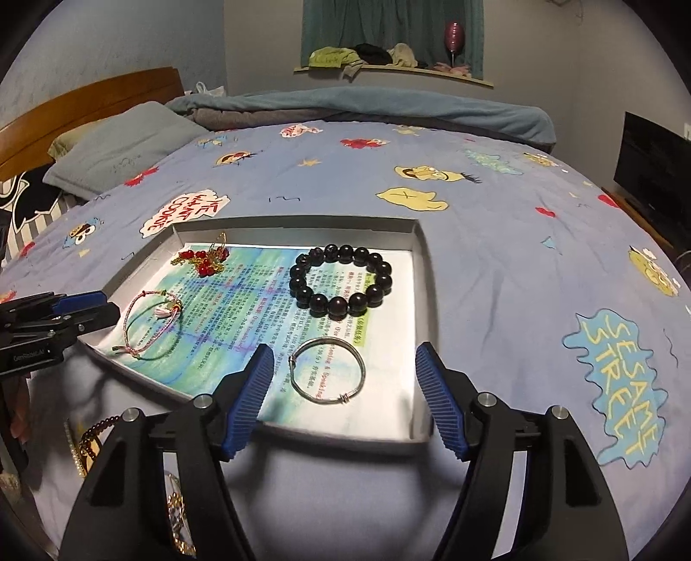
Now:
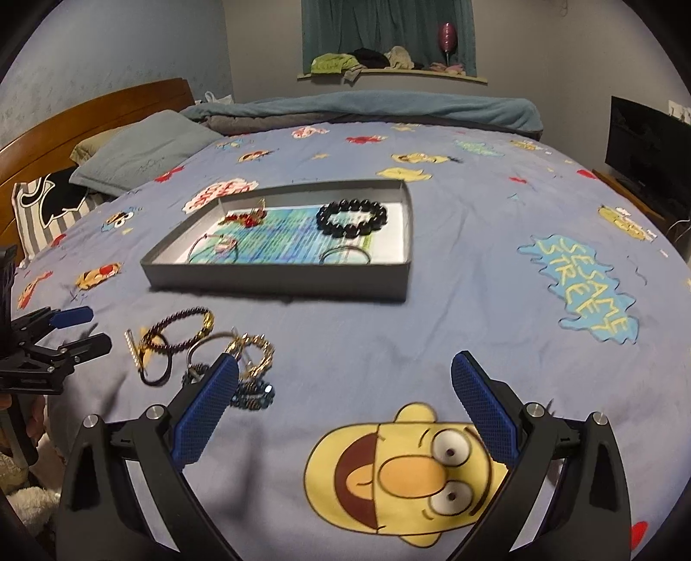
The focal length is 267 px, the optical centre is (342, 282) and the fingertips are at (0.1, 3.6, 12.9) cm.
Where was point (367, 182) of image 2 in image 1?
[365, 221]
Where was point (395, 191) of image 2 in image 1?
[404, 236]
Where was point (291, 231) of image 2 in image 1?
[255, 291]
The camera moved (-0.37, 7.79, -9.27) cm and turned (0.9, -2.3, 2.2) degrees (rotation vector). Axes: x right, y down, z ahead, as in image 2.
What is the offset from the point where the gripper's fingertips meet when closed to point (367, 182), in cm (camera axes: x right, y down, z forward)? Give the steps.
Same point in image 1: (365, 221)
Lens distortion: too large to triangulate
Depth ≈ 33.4 cm
Right of the camera ≈ 3.3 cm
Down from the camera ≈ -13.2 cm
Offset = (right, down, depth) − fingertips = (3.3, -13.2, 33.4) − (0.1, 3.6, 12.9) = (3.2, -16.8, 20.5) cm
If I closed now, would that point be between the fingertips? no
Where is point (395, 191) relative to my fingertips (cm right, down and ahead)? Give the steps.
Same point in image 1: (404, 236)
Lens distortion: too large to triangulate
Depth ≈ 33.2 cm
Right of the camera ≈ 7.0 cm
Down from the camera ≈ -12.0 cm
Offset = (right, down, depth) − fingertips = (7.0, -12.0, 33.2) − (0.1, 3.6, 12.9) = (6.9, -15.6, 20.3) cm
If I closed now, would that point be between the fingertips? no
